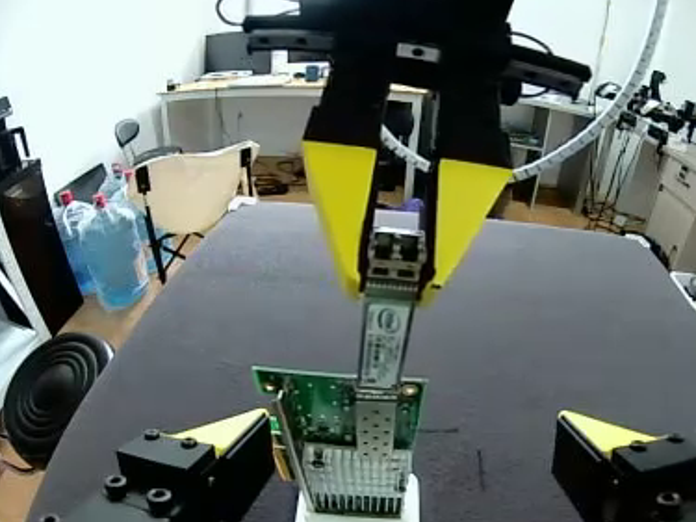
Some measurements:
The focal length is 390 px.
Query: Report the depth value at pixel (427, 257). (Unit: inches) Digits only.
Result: 4.9
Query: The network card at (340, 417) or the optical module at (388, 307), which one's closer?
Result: optical module
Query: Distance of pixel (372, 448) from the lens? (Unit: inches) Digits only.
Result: 6.1
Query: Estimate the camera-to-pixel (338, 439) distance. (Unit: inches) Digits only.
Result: 6.2
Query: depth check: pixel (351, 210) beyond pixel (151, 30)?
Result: No.
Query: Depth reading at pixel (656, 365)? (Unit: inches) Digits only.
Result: 11.9
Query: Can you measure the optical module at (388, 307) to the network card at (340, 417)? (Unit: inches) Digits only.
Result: 2.3
